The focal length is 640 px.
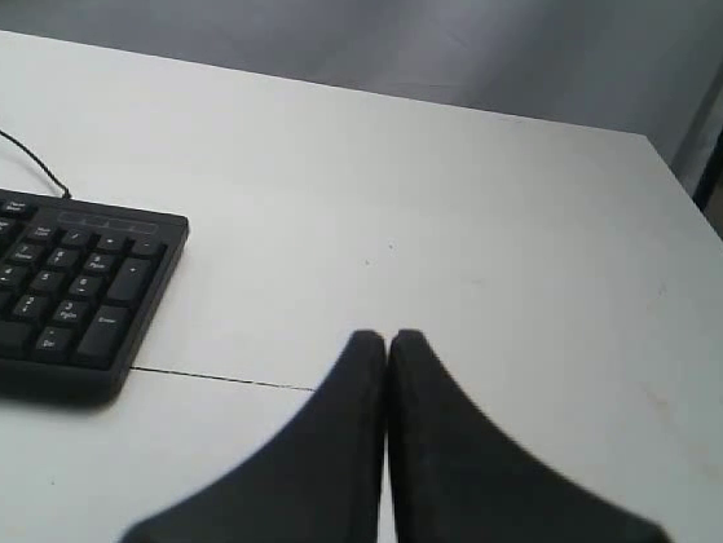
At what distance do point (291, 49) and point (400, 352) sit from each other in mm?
863

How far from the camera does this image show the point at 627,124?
3.011ft

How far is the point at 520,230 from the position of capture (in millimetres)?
489

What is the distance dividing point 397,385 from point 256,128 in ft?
1.618

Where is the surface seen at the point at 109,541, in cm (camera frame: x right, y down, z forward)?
(-10.0, 10.6, 26.5)

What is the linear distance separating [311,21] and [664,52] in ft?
1.597

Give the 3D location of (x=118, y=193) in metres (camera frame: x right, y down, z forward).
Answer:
(-0.170, -0.055, 0.450)

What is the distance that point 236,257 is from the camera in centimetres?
41.5

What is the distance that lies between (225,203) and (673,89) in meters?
0.712

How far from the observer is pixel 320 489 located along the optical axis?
6.6cm

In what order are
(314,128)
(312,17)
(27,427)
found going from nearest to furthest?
(27,427), (314,128), (312,17)

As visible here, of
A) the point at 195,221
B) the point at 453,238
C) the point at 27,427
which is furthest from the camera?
the point at 453,238

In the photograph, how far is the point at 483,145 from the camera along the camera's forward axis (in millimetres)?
600

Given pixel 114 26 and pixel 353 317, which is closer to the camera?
pixel 353 317

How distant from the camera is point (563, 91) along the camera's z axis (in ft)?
2.946

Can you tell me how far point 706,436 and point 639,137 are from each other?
41.0cm

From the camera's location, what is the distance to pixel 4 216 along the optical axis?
37.6cm

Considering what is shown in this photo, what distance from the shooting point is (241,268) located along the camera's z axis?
1.336ft

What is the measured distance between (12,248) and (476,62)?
69.6 cm

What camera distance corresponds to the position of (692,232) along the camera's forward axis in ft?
1.735

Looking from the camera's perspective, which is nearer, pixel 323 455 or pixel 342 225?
pixel 323 455

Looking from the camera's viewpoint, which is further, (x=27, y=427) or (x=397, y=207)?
(x=397, y=207)

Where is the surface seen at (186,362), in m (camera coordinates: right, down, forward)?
(-0.091, 0.047, 0.341)
